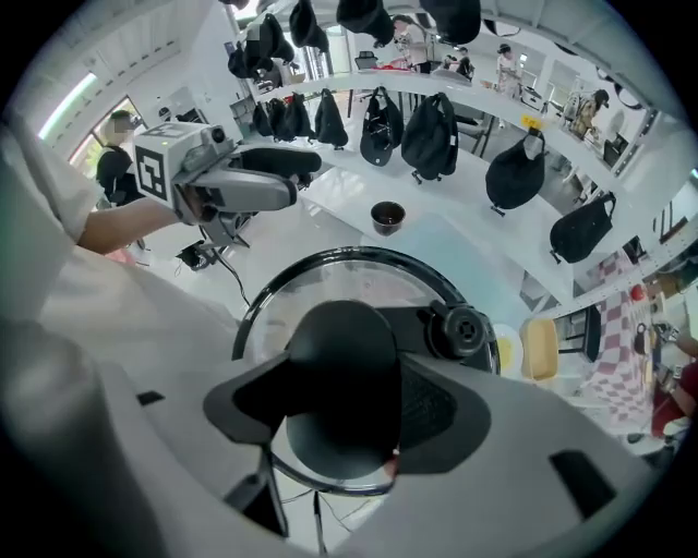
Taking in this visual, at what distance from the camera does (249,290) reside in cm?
126.3

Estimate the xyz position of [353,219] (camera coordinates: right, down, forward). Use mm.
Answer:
(48, -413, 1194)

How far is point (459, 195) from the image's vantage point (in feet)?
1.87

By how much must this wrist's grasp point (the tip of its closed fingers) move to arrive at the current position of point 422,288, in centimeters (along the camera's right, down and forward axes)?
(7.8, -4.0, 4.0)

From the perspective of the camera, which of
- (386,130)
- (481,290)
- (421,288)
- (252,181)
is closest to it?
(252,181)

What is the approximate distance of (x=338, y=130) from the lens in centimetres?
56.8

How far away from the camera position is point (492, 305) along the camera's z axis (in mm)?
360

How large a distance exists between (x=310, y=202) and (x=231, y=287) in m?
1.04

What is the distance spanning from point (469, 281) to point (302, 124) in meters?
0.97

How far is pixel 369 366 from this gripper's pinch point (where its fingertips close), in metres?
0.02

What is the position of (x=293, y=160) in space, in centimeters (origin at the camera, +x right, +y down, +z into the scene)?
(-6.2, -13.1, 16.3)

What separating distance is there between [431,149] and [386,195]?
0.91 metres

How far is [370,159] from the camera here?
0.58 metres

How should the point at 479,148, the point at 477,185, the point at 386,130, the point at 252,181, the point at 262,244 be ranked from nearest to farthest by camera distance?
the point at 252,181 < the point at 386,130 < the point at 477,185 < the point at 479,148 < the point at 262,244

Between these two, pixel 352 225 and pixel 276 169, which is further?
pixel 352 225

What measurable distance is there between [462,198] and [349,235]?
0.95 m

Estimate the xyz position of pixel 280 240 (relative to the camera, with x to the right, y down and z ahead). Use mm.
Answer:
(-621, -321, 1455)

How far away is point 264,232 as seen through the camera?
1.53 meters

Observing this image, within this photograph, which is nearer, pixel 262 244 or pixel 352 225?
pixel 352 225

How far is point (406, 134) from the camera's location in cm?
39.8

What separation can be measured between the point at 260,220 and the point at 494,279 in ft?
6.40

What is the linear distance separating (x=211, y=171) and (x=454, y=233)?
0.60m

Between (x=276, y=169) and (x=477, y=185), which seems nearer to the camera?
(x=276, y=169)

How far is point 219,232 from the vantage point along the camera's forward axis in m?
0.17

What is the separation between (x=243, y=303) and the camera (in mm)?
1215

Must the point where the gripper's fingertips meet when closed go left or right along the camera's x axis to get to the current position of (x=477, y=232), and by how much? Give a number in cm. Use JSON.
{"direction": "right", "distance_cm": 47.0}
